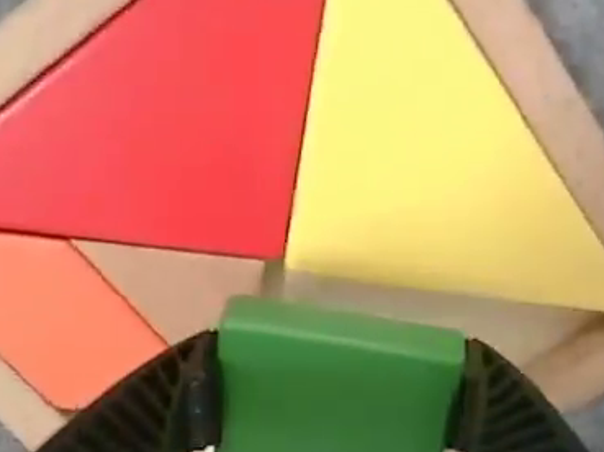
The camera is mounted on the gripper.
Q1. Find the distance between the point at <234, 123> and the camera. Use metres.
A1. 0.127 metres

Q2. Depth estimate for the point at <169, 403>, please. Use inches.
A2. 4.2 inches

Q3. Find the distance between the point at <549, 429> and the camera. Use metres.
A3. 0.103 metres

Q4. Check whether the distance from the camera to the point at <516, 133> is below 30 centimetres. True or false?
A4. true

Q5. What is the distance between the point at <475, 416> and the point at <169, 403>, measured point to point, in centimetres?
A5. 4.5 centimetres

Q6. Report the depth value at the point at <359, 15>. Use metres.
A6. 0.121 metres

